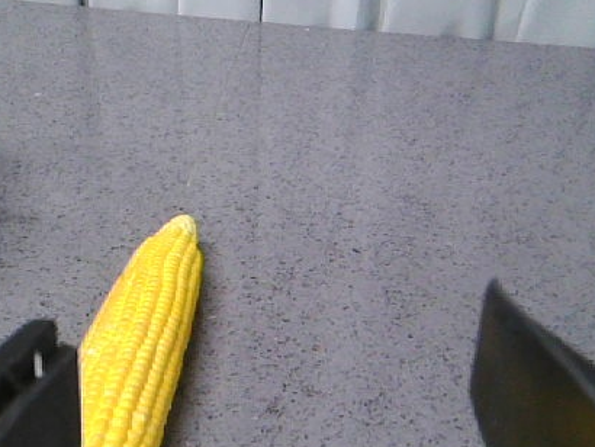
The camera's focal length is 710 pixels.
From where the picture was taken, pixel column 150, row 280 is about 0.371 m away.
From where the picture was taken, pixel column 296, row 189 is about 0.518 m away.
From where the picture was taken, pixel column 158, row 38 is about 0.707 m away.
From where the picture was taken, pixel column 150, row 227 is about 0.475 m away.
